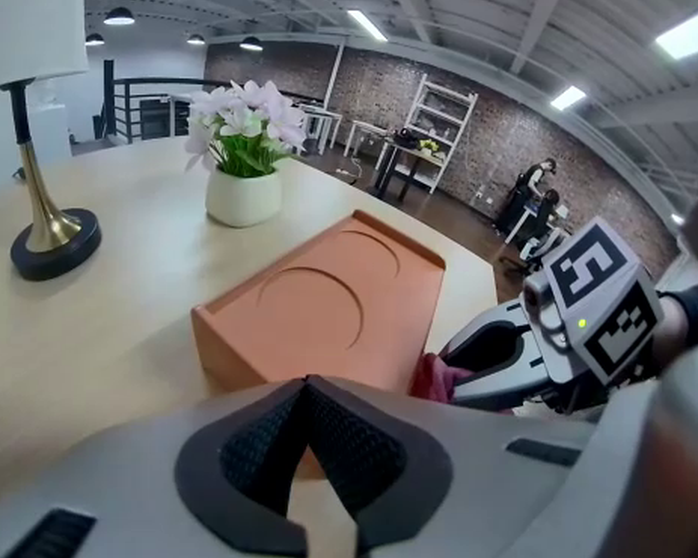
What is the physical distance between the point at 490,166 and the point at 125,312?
17.700 feet

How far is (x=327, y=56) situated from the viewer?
3614mm

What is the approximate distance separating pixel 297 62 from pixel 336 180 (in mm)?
5560

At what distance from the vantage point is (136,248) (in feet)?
0.68

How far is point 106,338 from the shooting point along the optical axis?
0.13m

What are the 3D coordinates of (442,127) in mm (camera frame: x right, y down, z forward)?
(1942, -2902, 3922)

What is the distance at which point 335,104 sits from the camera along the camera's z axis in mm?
4235

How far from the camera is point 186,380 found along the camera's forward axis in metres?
0.15

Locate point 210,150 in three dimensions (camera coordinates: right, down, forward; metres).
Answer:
(-0.169, -0.164, 0.226)

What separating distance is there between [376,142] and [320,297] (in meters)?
5.13

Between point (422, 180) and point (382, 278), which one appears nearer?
point (382, 278)

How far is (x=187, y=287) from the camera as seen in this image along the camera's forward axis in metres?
0.21

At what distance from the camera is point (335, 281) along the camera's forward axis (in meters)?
0.20

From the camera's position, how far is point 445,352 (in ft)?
0.75

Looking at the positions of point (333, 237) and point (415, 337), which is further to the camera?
point (333, 237)

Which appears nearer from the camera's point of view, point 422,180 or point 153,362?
point 153,362

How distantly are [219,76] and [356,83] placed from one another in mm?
3735

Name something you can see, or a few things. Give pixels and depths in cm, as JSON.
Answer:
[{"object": "tray", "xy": [323, 309], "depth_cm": 17.0}, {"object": "cloth", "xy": [434, 379], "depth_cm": 18.7}]
